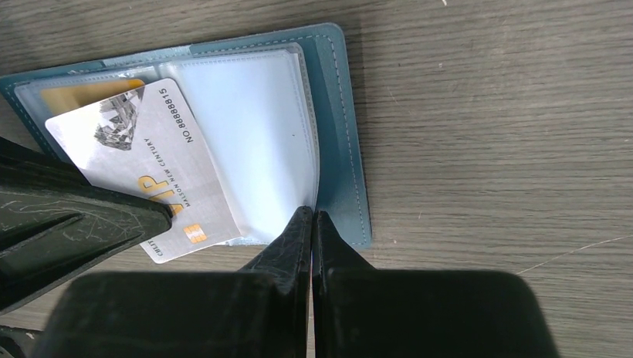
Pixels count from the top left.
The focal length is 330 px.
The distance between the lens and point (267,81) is 12.3 cm.
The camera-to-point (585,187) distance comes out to 12.8 cm.
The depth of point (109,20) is 13.3 cm.
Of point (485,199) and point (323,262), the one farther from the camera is point (485,199).
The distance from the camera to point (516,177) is 13.2 cm.
